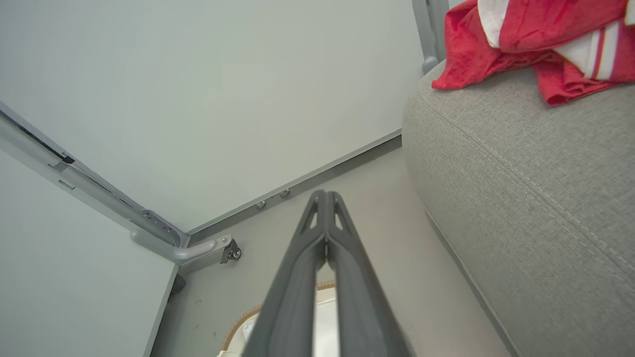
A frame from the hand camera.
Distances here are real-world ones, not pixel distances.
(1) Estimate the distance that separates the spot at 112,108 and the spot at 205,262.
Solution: 55.7 cm
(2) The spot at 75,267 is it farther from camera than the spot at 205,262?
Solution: No
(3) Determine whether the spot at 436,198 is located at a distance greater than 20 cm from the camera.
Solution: Yes
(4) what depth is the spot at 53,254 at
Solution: 50.4 cm
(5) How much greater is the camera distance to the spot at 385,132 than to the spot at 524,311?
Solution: 51.5 cm
